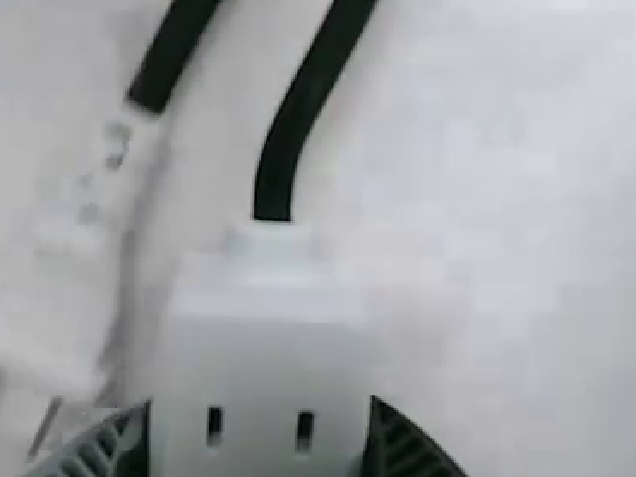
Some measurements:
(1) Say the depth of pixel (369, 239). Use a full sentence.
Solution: From where the picture was taken, pixel (369, 239) is about 116mm away.
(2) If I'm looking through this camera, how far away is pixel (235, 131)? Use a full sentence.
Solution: The camera sees pixel (235, 131) at a depth of 108mm.
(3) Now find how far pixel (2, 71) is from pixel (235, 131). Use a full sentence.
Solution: The distance from pixel (235, 131) to pixel (2, 71) is 32mm.
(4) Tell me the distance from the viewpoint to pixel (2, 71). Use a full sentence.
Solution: The camera is separated from pixel (2, 71) by 102mm.
